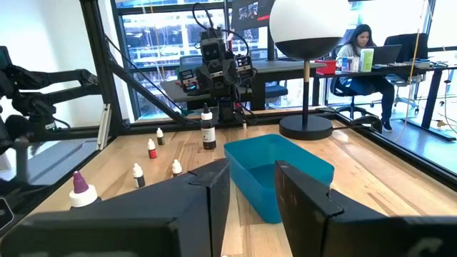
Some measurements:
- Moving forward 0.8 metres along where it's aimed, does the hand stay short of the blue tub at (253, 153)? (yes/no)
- no
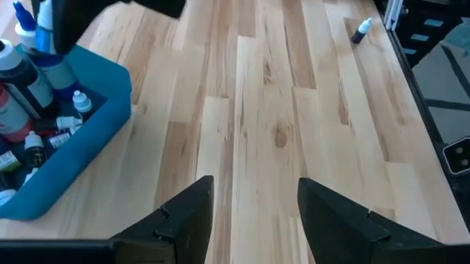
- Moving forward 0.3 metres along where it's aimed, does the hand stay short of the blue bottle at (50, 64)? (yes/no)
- no
